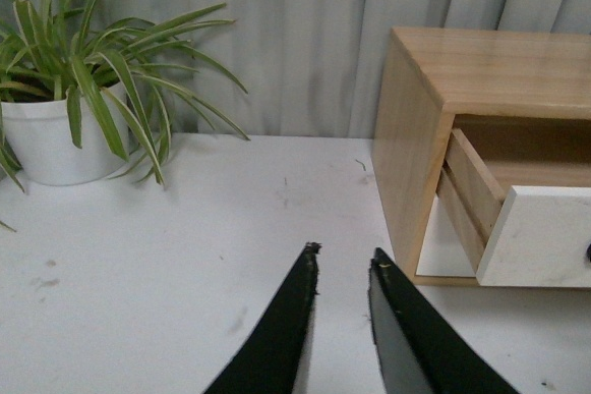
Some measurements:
<question>What is the fingertip distance to the drawer at column 550, row 236, in mm? Roughly is fine. Say it as you would aloud.</question>
<answer>two hundred fifteen millimetres</answer>
